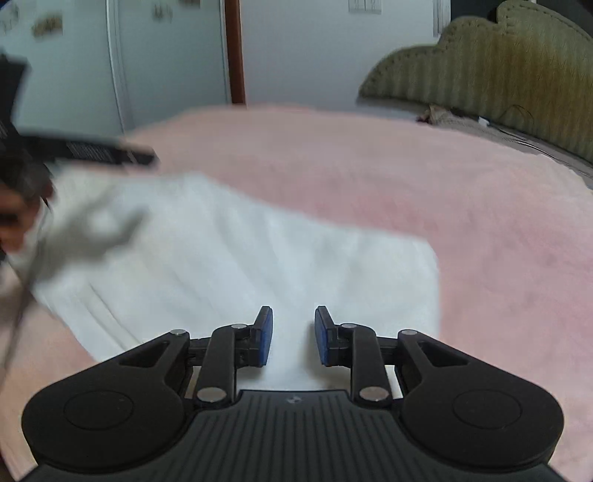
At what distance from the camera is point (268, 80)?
1.421 m

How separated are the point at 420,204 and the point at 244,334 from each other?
0.988 ft

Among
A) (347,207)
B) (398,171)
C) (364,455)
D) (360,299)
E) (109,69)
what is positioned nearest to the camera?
(364,455)

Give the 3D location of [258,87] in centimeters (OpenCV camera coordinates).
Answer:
(-23.9, -98.4, 147.0)

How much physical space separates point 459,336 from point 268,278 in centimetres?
14.9

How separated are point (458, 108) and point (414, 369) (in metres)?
1.440

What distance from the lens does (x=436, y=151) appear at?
0.479m

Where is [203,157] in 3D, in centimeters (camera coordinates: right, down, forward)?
(-16.9, -16.7, 46.1)

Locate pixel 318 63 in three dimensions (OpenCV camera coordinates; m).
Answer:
(0.115, -1.009, 1.254)

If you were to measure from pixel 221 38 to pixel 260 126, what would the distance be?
1171 mm

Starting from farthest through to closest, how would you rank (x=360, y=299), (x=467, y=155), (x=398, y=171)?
1. (x=467, y=155)
2. (x=398, y=171)
3. (x=360, y=299)

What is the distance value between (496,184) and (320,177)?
0.306 meters

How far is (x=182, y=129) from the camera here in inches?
23.90

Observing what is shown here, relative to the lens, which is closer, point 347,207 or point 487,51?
point 347,207

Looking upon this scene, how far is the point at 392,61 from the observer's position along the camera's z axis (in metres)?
1.079

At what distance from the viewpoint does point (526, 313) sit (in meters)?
0.187

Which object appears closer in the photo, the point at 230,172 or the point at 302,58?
the point at 230,172

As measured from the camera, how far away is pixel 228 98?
4.878 ft

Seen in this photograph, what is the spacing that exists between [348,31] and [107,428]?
1.591 m

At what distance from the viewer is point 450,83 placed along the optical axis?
3.303 feet

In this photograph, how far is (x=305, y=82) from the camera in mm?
1355

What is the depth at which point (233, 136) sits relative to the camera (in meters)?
0.539

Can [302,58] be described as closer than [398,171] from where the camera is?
No
